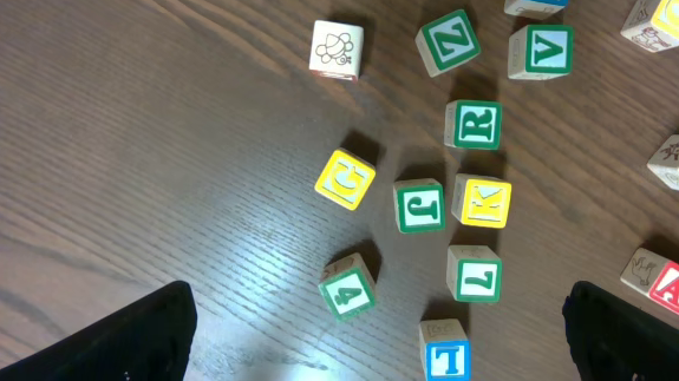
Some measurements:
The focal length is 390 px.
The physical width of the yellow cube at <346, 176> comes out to 3.0cm.
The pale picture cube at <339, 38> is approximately 3.1cm in width.
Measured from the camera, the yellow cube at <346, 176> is 24.6cm away.
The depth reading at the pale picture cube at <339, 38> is 23.6cm.
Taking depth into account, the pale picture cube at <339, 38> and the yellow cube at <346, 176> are 8.6cm apart.
